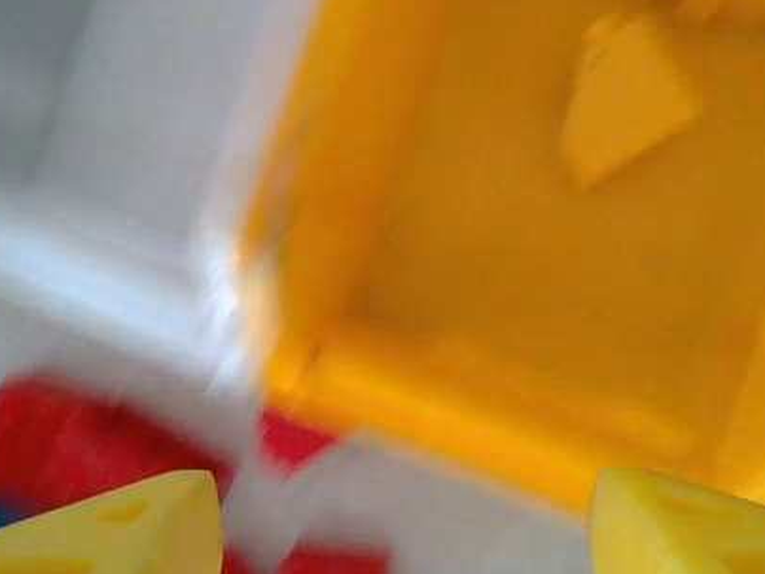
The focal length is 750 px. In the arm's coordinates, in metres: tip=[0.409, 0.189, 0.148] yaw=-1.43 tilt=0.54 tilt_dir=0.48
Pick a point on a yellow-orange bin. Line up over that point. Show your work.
Yellow-orange bin: at (455, 262)
Going straight down, the gripper lands at: (475, 389)
Gap right in the image ≈ -0.010 m
Gap up in the image ≈ 0.031 m
Image right, in the arm's axes = (cos(yaw), sin(yaw)) = (cos(-1.43), sin(-1.43)) = (0.140, -0.990)
Image up, in the arm's axes = (-sin(yaw), cos(yaw)) = (0.990, 0.140)
Move = gap right * image right + gap up * image up = -0.010 * (0.140, -0.990) + 0.031 * (0.990, 0.140) = (0.029, 0.014) m
Goal = tip + move = (0.409, 0.189) + (0.029, 0.014) = (0.438, 0.203) m
Distance to move = sqrt(0.029^2 + 0.014^2) = 0.032 m
Lined up before the move (within 0.02 m)? 0.032 >= 0.02, so no
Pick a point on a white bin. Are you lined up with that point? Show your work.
White bin: at (61, 38)
Going straight down, the gripper lands at: (475, 389)
Gap right in the image ≈ -0.141 m
Gap up in the image ≈ 0.108 m
Image right, in the arm's axes = (cos(yaw), sin(yaw)) = (cos(-1.43), sin(-1.43)) = (0.140, -0.990)
Image up, in the arm's axes = (-sin(yaw), cos(yaw)) = (0.990, 0.140)
Move = gap right * image right + gap up * image up = -0.141 * (0.140, -0.990) + 0.108 * (0.990, 0.140) = (0.087, 0.155) m
Goal = tip + move = (0.409, 0.189) + (0.087, 0.155) = (0.496, 0.344) m
Distance to move = sqrt(0.087^2 + 0.155^2) = 0.178 m
Lined up (within 0.02 m)? 0.178 >= 0.02, so no
